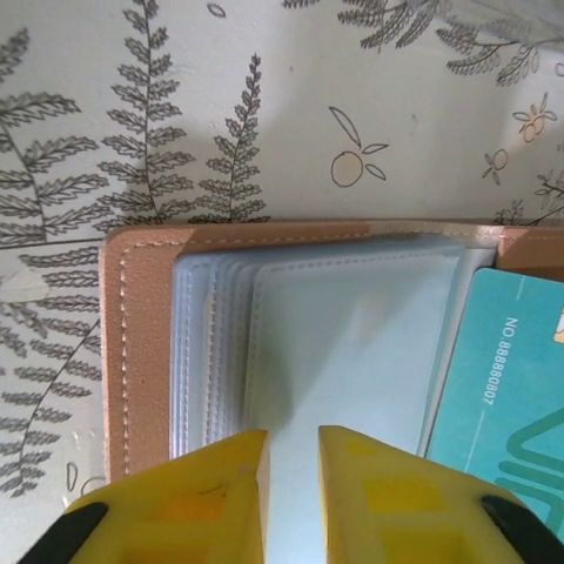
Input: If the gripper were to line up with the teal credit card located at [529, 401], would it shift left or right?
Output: Right, as far as I can tell.
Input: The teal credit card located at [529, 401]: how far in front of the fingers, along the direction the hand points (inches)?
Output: 1.1 in or so.
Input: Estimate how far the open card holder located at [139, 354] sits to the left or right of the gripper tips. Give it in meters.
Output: I'd say 0.030 m left.
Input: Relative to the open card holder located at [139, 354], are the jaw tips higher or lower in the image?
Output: The jaw tips are lower in the image.
